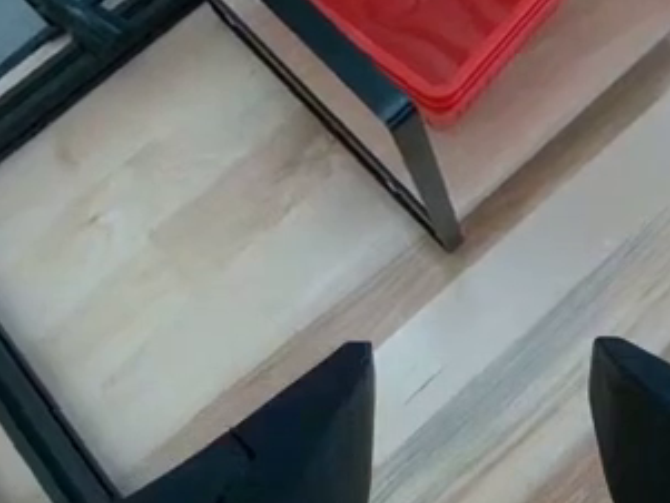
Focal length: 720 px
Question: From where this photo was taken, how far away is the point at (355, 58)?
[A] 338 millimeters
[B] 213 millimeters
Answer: [B] 213 millimeters

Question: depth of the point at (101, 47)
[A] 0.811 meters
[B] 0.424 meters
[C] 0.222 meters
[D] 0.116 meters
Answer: [B] 0.424 meters

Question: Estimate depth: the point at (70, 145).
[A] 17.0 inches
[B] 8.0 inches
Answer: [A] 17.0 inches

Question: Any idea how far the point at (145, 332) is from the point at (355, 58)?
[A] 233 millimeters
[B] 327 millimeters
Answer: [A] 233 millimeters

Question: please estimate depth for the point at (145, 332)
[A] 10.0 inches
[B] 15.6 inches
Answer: [B] 15.6 inches

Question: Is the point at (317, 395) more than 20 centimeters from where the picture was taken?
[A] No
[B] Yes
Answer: [A] No

